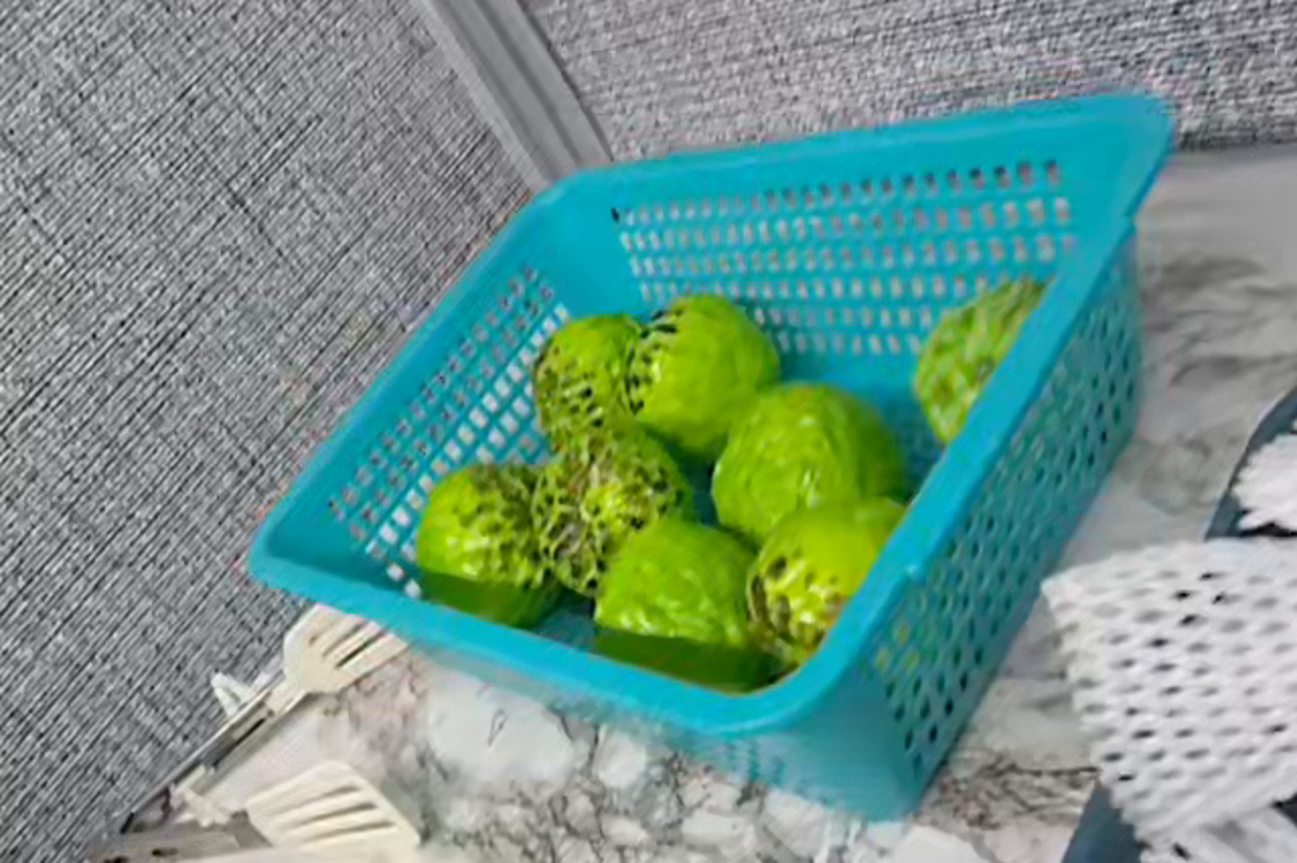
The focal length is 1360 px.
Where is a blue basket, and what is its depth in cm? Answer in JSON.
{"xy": [852, 227], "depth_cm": 58.5}
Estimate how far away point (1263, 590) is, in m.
0.333
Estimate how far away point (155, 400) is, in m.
0.823
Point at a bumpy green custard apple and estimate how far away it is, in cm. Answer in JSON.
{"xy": [704, 363], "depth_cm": 60.1}
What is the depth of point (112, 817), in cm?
82.7
